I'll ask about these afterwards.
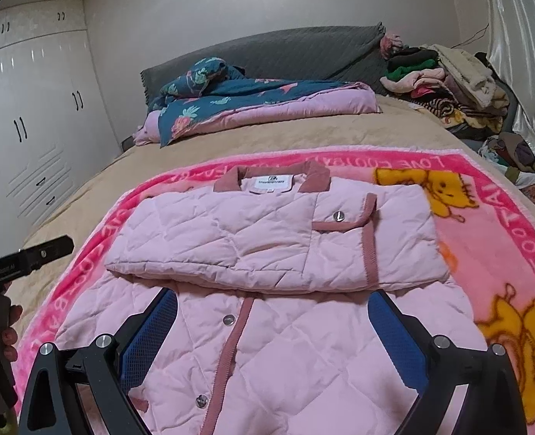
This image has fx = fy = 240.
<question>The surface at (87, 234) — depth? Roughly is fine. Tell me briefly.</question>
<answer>About 58 cm.</answer>
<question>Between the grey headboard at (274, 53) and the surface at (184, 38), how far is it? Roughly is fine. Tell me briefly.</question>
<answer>95 cm or so.</answer>
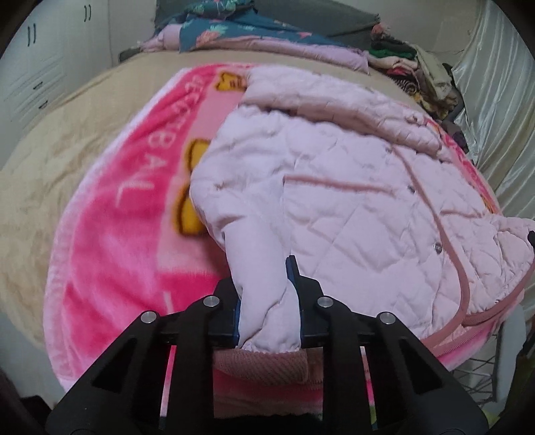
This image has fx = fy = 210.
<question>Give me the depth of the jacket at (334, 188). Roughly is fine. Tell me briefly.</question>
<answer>It's roughly 21 cm from the lens.</answer>
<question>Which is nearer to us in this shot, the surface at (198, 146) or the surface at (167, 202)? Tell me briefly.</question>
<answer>The surface at (167, 202) is nearer the lens.</answer>
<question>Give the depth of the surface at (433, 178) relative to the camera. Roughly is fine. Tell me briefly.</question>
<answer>Around 28 cm.</answer>
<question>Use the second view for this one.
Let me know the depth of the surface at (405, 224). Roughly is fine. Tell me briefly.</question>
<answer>19 cm, roughly.</answer>
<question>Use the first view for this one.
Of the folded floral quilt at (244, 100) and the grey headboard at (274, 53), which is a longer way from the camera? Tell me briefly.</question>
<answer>The grey headboard is more distant.</answer>
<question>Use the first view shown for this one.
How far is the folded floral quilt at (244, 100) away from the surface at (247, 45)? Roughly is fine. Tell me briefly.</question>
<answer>Just about 88 cm.</answer>
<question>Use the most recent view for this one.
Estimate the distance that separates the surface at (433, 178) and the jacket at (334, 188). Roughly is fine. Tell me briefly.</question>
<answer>I get 24 cm.</answer>
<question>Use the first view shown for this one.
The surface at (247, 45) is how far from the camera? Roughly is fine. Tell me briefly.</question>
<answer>It's roughly 158 cm from the lens.</answer>
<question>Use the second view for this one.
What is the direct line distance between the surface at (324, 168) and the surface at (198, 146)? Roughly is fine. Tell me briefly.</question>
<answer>I get 17 cm.</answer>
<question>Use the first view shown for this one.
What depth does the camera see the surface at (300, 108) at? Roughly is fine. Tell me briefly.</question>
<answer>About 108 cm.</answer>
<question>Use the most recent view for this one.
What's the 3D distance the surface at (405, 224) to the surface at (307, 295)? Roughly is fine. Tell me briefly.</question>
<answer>Estimated: 18 cm.</answer>
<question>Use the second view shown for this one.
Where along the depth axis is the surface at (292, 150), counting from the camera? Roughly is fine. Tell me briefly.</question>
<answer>Roughly 25 cm from the viewpoint.</answer>
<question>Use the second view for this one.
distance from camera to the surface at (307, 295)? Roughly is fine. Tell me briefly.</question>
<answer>Close to 7 cm.</answer>
